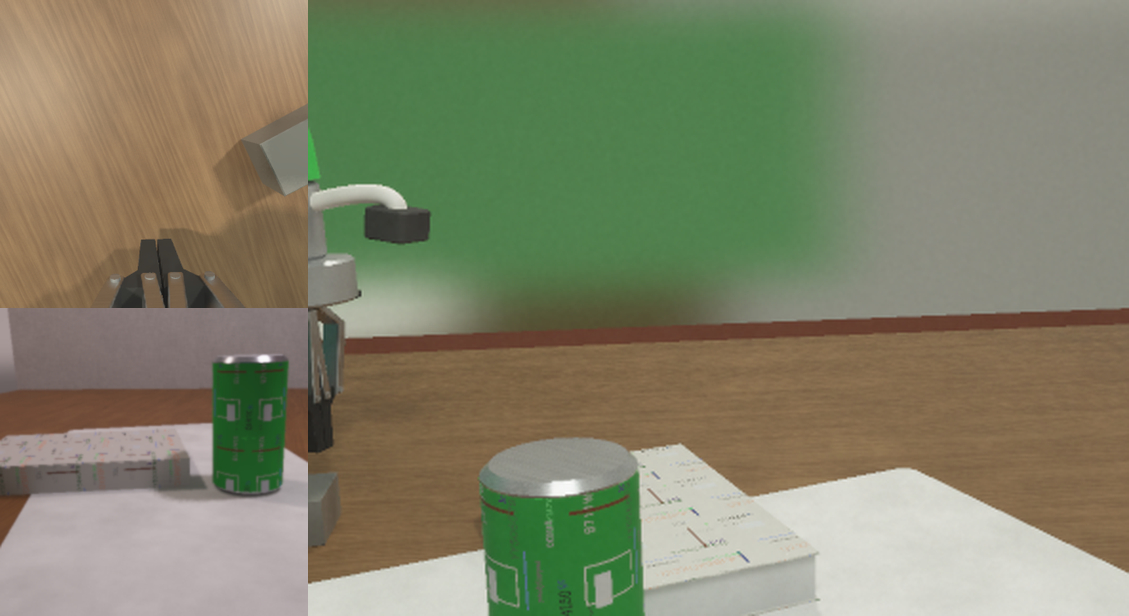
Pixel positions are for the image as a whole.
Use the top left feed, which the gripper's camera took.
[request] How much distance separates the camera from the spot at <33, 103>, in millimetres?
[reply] 180 mm
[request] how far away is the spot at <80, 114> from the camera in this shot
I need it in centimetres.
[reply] 18.2 cm
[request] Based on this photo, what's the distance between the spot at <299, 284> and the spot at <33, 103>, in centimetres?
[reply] 21.6 cm
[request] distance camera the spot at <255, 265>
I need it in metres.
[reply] 0.202 m
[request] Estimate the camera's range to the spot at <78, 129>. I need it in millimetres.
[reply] 183 mm
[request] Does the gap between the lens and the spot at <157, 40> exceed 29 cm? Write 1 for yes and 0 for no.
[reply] 0
